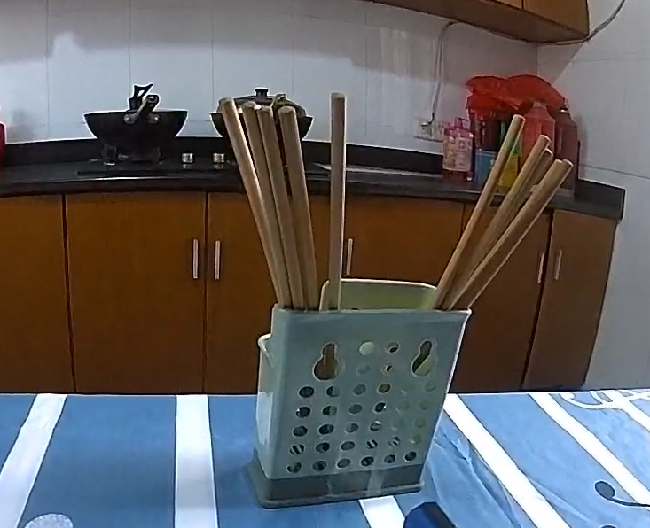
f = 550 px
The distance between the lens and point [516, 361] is 1.90 metres.
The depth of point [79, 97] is 1.75 metres.
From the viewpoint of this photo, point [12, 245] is 1.27 metres away.
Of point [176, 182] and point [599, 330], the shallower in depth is point [176, 182].
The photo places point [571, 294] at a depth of 1.91 metres.
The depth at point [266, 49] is 1.94 metres.
